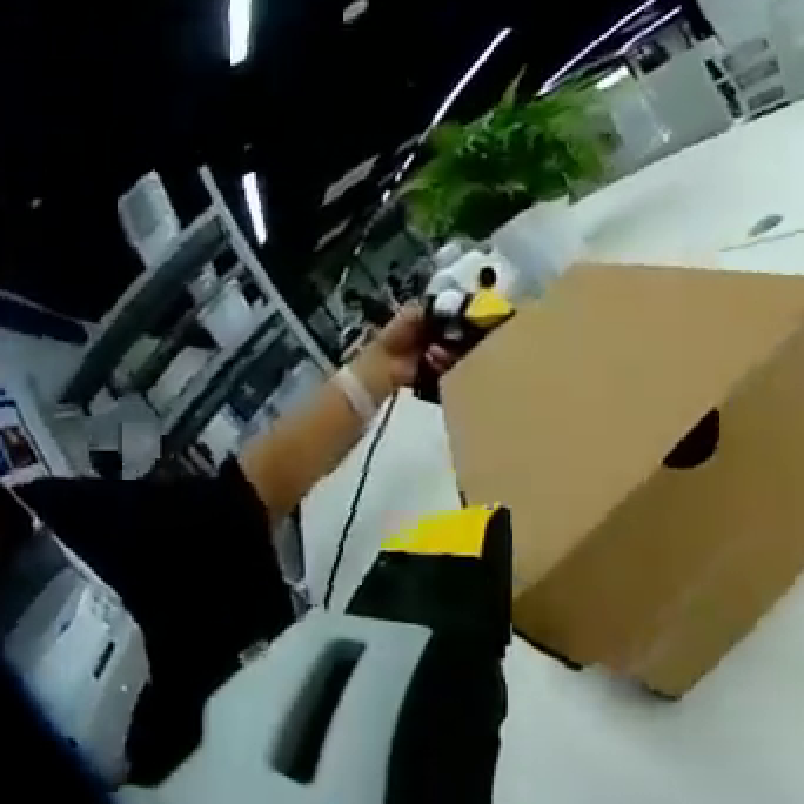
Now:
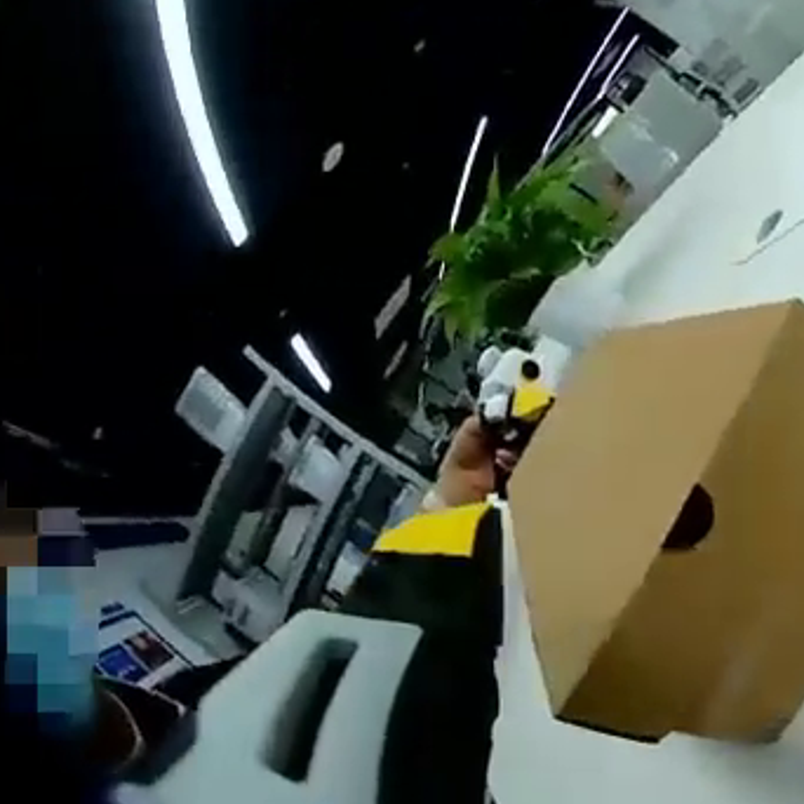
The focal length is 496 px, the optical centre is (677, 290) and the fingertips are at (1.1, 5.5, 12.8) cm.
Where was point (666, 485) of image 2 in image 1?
[674, 406]
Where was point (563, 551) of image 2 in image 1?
[520, 451]
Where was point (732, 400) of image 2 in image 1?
[764, 343]
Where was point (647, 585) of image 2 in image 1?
[635, 498]
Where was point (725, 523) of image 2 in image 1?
[724, 454]
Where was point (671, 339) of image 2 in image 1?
[675, 282]
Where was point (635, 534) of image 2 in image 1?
[629, 445]
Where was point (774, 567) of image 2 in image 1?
[744, 515]
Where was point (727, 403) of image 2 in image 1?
[758, 344]
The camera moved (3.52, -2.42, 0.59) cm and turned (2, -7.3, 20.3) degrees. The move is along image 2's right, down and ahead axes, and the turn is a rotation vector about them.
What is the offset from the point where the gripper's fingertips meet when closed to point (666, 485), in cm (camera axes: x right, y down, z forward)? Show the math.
In image 1: (674, 406)
Lens distortion: small
With the camera's turn undone = (674, 406) rotated by (-2, 7.3, -20.3) degrees = (781, 408)
Parallax in x = 781 − 666 = 115 px
Pixels from centre = 781 − 677 = 104 px
Depth = (focal length × move right − pixels from centre × move ahead) ÷ parallax = (496 × 3.52 − 104 × 0.59) ÷ 115 = (1745.92 − 61.36) ÷ 115 = 1684.56 ÷ 115 = 14.6 cm
Right of the camera ≈ -0.4 cm
Down from the camera ≈ 6.1 cm
From the fingertips = (right, down, depth) − fingertips = (-0.4, 6.1, 14.6) − (1.1, 5.5, 12.8) = (-1.5, 0.6, 1.8) cm
Would the fingertips close on that exact spot? no
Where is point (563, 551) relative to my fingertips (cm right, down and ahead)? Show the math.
In image 1: (520, 451)
Lens distortion: too large to triangulate
Estimated depth ≈ 18.5 cm
Right of the camera ≈ -4.9 cm
Down from the camera ≈ 11.1 cm
From the fingertips = (right, down, depth) − fingertips = (-4.9, 11.1, 18.5) − (1.1, 5.5, 12.8) = (-6.0, 5.6, 5.7) cm
Would the fingertips close on that exact spot? no
